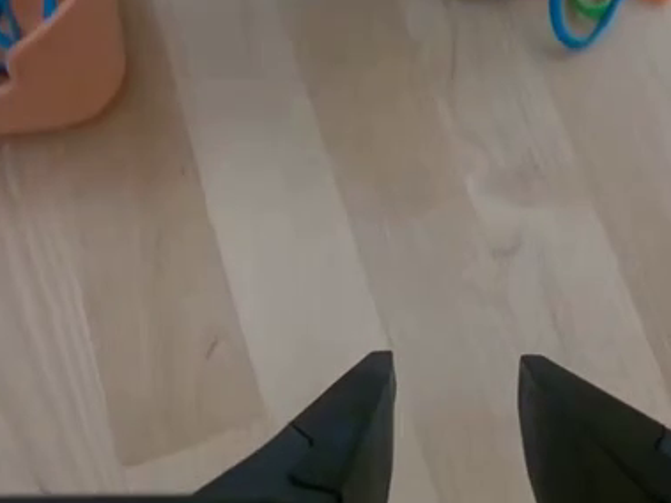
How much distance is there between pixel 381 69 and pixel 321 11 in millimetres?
35

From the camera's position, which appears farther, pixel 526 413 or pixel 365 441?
pixel 526 413

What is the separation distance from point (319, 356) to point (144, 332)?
6.0 cm

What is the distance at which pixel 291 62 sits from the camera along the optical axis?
0.755 ft

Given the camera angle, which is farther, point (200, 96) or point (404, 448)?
point (200, 96)

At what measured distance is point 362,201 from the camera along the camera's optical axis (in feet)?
0.705

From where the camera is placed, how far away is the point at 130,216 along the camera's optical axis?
0.700 feet

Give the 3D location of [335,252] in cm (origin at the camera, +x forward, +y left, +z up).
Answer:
(21.0, -0.1, -0.1)

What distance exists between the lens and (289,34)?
0.233 meters

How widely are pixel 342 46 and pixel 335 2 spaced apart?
20 mm

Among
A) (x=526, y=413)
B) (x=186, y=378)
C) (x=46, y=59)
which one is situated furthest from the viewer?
(x=186, y=378)

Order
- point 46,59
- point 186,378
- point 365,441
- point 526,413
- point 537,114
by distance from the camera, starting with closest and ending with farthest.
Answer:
point 365,441, point 526,413, point 46,59, point 186,378, point 537,114

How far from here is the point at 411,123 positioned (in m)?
0.223

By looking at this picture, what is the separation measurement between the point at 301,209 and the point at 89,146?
0.261ft

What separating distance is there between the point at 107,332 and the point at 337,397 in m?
0.143

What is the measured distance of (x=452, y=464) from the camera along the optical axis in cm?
18.9

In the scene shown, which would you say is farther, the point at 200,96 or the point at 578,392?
the point at 200,96

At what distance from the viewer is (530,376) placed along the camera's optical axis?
9.5 cm

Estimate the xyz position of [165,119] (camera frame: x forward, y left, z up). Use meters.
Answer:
(0.223, 0.062, 0.048)

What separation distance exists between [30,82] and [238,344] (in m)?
0.100

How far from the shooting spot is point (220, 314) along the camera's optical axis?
204 millimetres

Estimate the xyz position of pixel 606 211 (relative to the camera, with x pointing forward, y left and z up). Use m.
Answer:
(0.213, -0.106, 0.016)

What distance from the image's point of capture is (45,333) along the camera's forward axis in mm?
202
